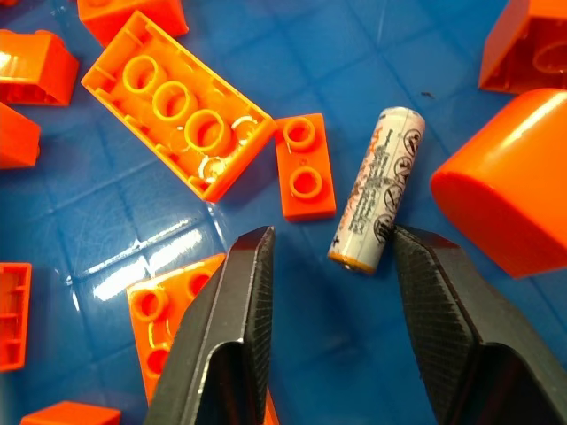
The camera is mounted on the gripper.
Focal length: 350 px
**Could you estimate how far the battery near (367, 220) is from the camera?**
101 mm

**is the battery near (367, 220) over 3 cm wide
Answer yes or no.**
no

